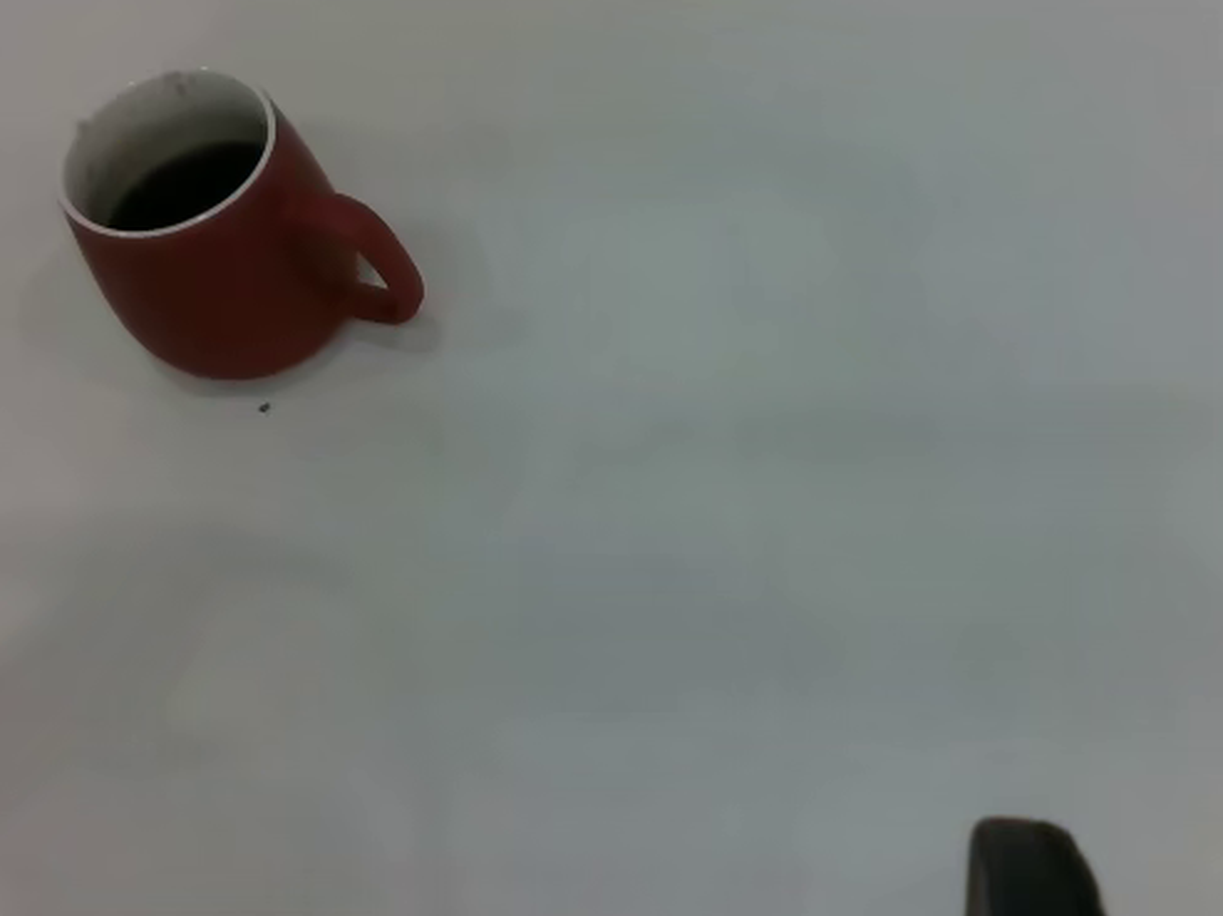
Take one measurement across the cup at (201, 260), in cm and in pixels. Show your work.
Physical span ~ 9.6 cm
Edge pixels: (128, 329), (313, 157)
Span in pixels = sqrt((313 - 128)**2 + (329 - 157)**2) = 253 px
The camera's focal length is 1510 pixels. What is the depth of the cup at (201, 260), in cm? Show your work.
Depth = focal length * physical span / span in pixels = 1510 * 9.6 / 253 = 57.3 cm
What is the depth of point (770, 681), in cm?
51.1
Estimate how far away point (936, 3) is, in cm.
66.5
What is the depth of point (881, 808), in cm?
48.6
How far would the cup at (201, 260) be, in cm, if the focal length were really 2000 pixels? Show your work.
Depth = focal length * physical span / span in pixels = 2000 * 9.6 / 253 = 75.9 cm
